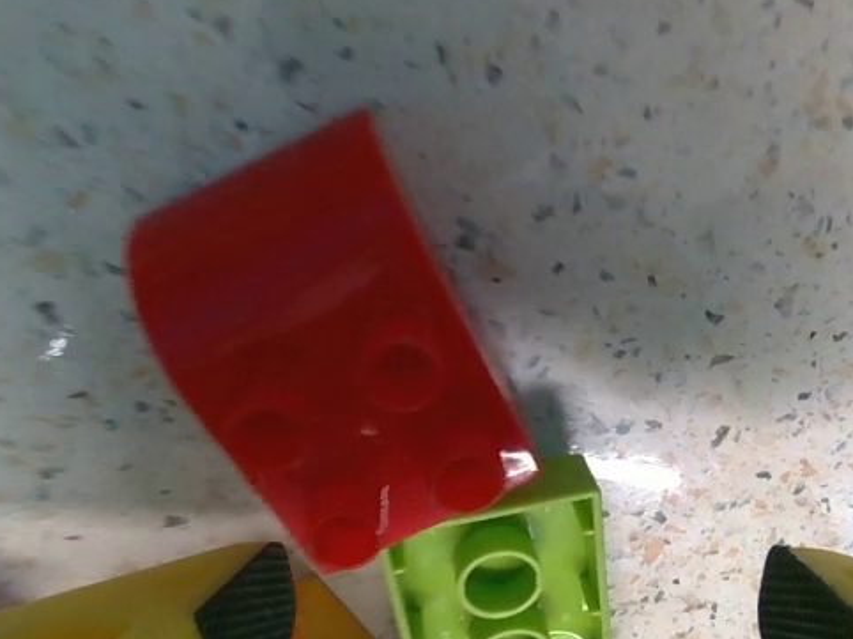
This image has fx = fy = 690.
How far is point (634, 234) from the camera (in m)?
0.096
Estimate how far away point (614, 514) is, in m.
0.116
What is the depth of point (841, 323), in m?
0.108
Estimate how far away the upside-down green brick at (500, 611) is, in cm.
10.4
